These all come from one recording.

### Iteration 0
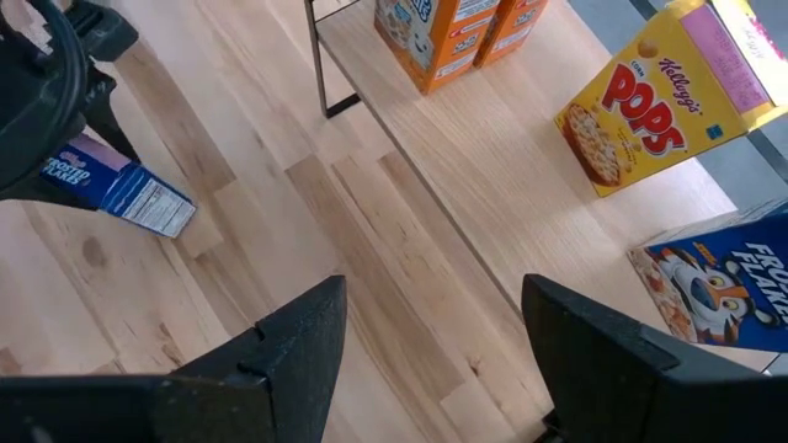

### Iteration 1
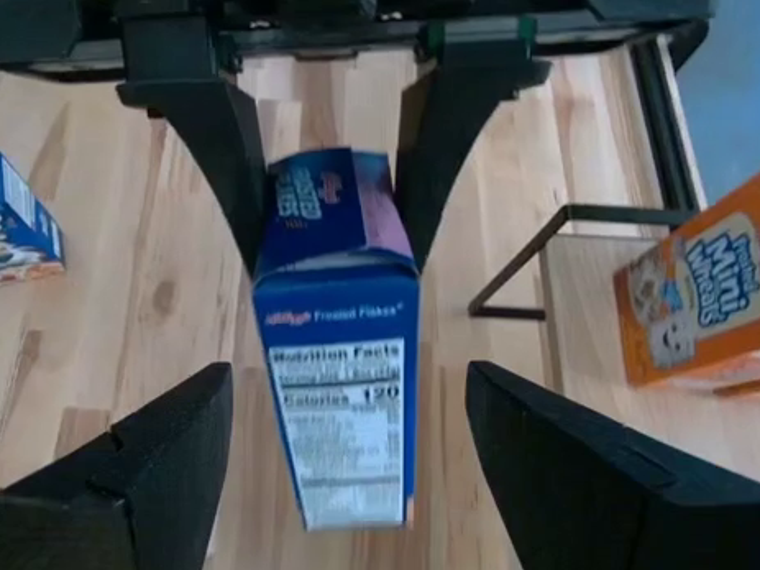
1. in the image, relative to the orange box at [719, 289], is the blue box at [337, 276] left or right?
Left.
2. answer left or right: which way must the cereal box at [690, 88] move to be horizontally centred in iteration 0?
Left.
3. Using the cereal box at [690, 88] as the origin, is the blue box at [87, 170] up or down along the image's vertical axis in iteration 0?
Down.
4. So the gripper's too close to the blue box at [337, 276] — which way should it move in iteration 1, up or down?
Down.
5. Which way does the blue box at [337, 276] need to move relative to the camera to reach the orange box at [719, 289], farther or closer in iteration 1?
Farther.
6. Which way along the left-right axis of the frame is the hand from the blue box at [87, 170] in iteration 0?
Right.
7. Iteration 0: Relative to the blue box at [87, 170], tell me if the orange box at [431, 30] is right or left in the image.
Right.
